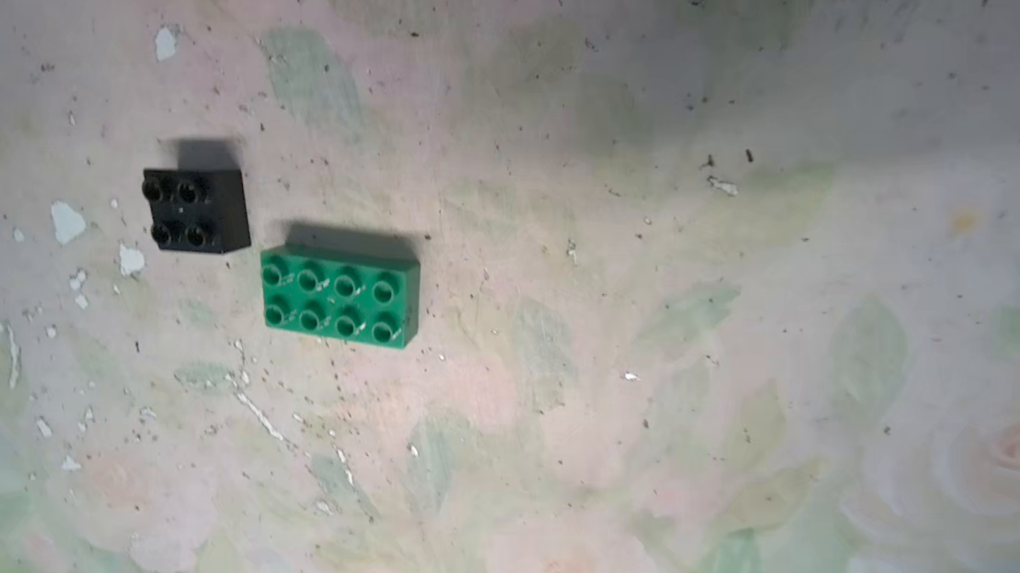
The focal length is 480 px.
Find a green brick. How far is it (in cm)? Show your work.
Position in the image: (342, 296)
Opposite edges: (333, 338), (343, 254)
Size in the image = sqrt((343 - 333)**2 + (338 - 254)**2) = 85 px
Actual size ~ 3.3 cm
Depth = focal length * actual size / size in the image = 480 * 3.3 / 85 = 18.6 cm
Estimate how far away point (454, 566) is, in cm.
25.9
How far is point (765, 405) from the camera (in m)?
0.20
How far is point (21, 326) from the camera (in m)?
0.26
